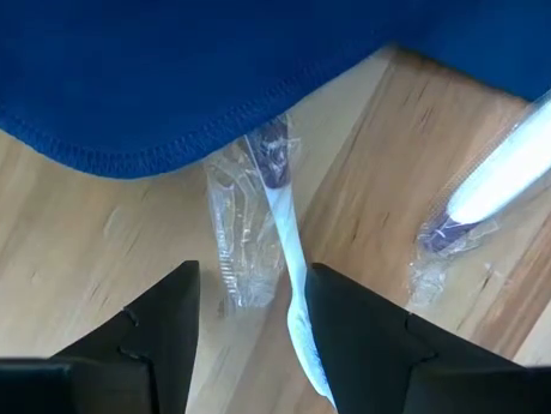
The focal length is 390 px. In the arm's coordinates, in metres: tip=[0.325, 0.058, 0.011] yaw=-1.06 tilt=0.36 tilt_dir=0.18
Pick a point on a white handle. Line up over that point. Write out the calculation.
White handle: pixel (295, 301)
Spot straight below the gripper: (253, 285)
Offset right in the picture ~ 0.011 m
Offset up in the picture ~ -0.004 m
Picture right, in the arm's axes = (cos(yaw), sin(yaw)) = (cos(-1.06), sin(-1.06)) = (0.489, -0.872)
Picture up, in the arm's axes = (-sin(yaw), cos(yaw)) = (0.872, 0.489)
Move = offset right * picture right + offset up * picture up = 0.011 * (0.489, -0.872) + (-0.004) * (0.872, 0.489) = (0.002, -0.012) m
Goal = tip + move = (0.325, 0.058) + (0.002, -0.012) = (0.327, 0.046) m
Distance to move = sqrt(0.002**2 + (-0.012)**2) = 0.012 m
Lined up before the move (within 0.02 m)? 0.012 < 0.02, so yes
